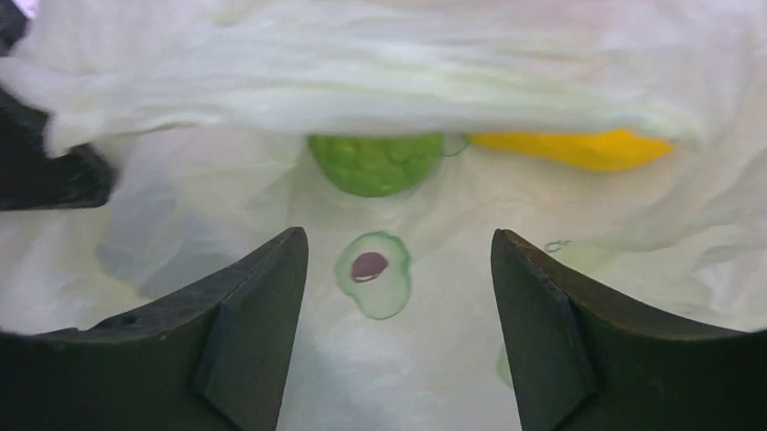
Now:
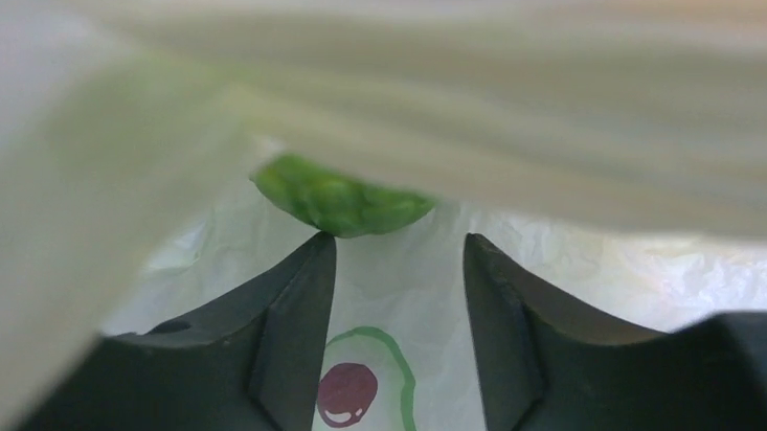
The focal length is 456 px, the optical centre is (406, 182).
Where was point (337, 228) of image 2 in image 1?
moved
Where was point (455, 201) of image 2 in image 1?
[444, 161]
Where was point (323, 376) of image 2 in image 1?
[359, 261]
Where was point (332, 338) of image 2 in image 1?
[366, 239]
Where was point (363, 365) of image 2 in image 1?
[384, 255]
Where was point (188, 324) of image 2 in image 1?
on the gripper
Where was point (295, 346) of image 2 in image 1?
on the gripper
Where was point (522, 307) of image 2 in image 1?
on the gripper
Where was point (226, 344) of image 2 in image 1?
on the gripper
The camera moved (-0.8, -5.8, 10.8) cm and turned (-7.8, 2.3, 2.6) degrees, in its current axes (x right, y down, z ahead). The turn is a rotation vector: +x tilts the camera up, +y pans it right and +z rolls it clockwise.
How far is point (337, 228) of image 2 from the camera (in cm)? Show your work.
In image 1: it moved, so can't triangulate
Depth ≈ 13.7 cm
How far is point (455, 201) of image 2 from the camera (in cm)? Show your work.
In image 1: (444, 161)
Lens distortion: small
Corrected for the turn = (444, 161) rotated by (7.8, -2.3, -2.6) degrees = (424, 97)
Shift in y = 97 - 201 = -104 px
Pixels from centre = 97 - 182 = -85 px
Depth = (focal length · move down - pixels from centre · move ahead) / shift = (456 · (-5.8) - (-85) · 10.8) / (-104) = (-2644.8 - (-918)) / (-104) = -1726.8 / (-104) = 16.6 cm
